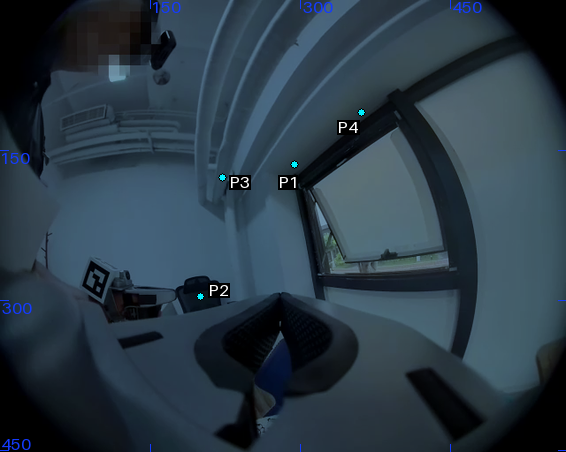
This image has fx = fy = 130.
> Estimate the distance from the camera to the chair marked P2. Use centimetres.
117.4
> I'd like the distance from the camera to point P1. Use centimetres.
95.2
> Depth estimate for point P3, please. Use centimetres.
116.0
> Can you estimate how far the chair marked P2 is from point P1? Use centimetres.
155.4
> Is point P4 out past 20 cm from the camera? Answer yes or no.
Yes
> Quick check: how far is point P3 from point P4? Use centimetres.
118.9
